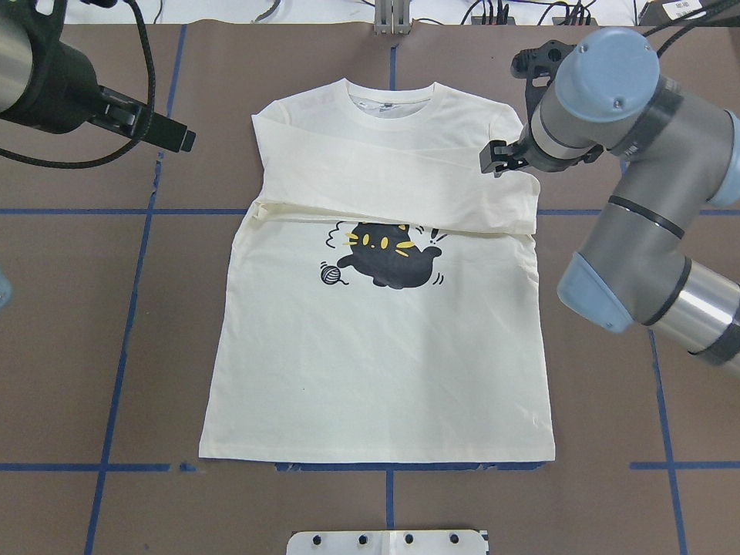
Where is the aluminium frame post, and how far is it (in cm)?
(391, 17), 99.1 cm
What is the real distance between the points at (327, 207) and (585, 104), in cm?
51.3
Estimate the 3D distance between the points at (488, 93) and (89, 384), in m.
0.810
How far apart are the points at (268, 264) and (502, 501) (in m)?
0.496
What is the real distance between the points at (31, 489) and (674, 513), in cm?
88.2
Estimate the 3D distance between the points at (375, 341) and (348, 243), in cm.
16.8
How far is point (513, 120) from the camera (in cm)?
95.4
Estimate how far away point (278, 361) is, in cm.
80.5
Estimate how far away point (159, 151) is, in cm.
93.5
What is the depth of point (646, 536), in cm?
73.0
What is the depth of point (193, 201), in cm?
89.9
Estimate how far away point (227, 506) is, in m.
0.736
